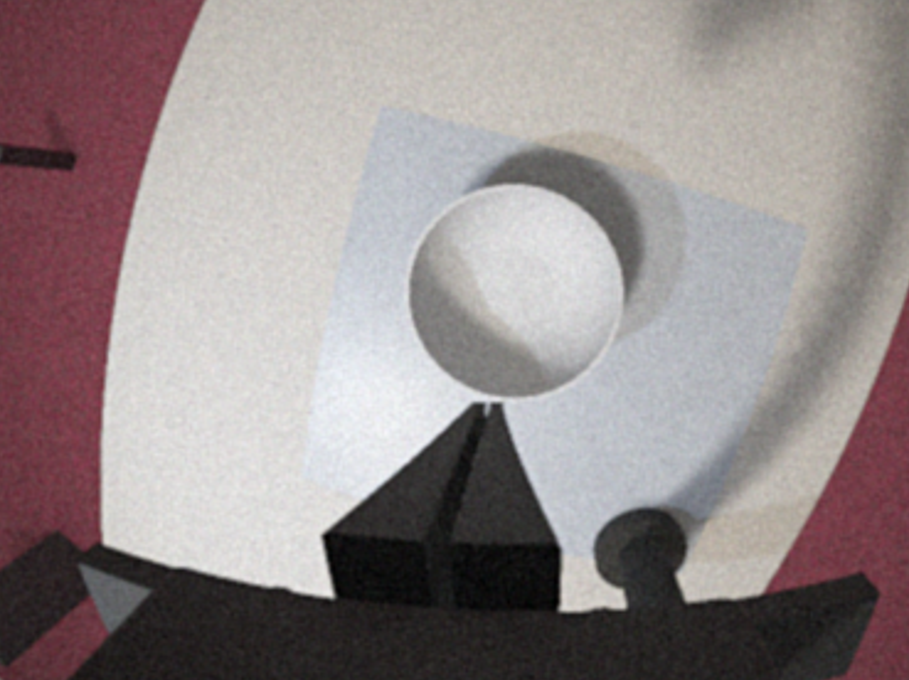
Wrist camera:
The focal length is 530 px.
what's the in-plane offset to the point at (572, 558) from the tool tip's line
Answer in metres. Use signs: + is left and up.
-0.052, -0.269
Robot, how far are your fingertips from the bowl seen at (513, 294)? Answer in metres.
0.311
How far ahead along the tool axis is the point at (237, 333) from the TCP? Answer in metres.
0.318
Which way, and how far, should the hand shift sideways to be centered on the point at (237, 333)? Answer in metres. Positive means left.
+0.266
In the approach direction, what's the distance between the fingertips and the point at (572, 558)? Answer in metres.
0.311
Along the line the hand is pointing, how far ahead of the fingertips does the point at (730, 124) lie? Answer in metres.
0.316
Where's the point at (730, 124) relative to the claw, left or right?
right
